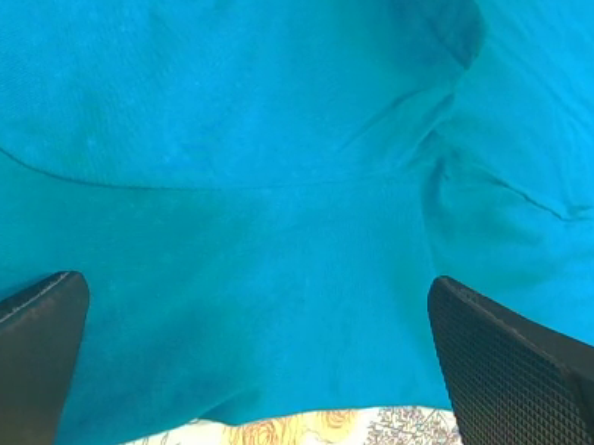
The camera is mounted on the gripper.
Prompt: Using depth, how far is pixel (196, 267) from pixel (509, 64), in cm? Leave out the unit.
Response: 23.6

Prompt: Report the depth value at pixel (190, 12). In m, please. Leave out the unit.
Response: 0.171

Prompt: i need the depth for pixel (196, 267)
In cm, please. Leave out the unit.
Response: 17.8

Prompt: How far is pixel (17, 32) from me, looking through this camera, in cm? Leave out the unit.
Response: 13.5

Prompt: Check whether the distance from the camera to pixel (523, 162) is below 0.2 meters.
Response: No

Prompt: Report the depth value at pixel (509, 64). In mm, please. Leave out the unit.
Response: 333

